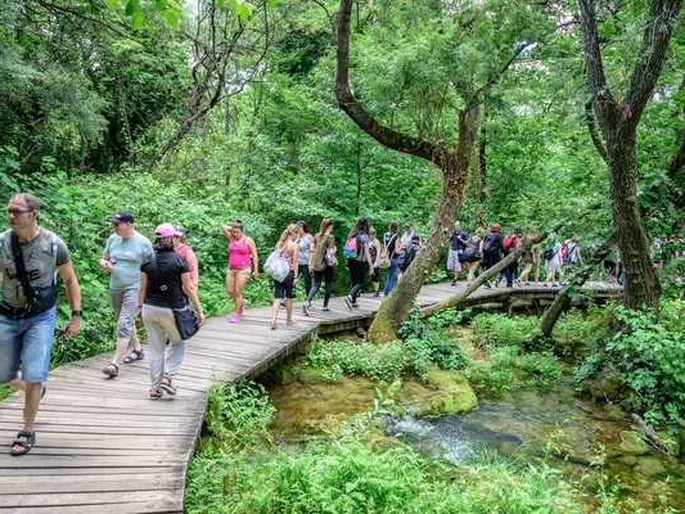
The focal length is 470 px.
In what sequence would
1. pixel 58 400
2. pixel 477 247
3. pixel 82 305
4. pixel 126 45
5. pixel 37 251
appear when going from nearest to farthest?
pixel 37 251
pixel 58 400
pixel 82 305
pixel 126 45
pixel 477 247

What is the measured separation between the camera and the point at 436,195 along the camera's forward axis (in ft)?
57.9

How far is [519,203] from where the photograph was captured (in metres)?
15.4

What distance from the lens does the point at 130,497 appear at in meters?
3.48

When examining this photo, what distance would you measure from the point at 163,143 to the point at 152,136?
41 centimetres

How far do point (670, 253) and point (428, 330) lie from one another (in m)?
4.85

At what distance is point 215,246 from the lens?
12189 mm

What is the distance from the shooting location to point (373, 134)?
9005mm

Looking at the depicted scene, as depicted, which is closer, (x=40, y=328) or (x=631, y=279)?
(x=40, y=328)

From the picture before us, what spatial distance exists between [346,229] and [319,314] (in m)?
4.74

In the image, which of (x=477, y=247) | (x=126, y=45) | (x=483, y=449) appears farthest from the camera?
(x=477, y=247)

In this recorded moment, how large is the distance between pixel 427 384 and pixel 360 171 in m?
7.98

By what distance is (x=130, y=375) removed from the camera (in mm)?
6067

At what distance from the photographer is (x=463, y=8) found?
29.2ft

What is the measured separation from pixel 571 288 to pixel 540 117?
7.54m

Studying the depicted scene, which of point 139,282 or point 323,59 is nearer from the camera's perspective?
point 139,282

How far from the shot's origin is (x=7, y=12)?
27.8 ft

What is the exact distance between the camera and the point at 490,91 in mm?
8639

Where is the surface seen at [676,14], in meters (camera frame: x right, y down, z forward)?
(4.68, -3.39, 6.45)

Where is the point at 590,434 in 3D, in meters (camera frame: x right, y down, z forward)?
(3.76, 2.70, 7.01)

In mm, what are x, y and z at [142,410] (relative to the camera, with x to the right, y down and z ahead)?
(-2132, 1635, 5023)

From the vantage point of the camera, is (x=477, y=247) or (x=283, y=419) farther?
(x=477, y=247)

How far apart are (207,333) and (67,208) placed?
119 inches
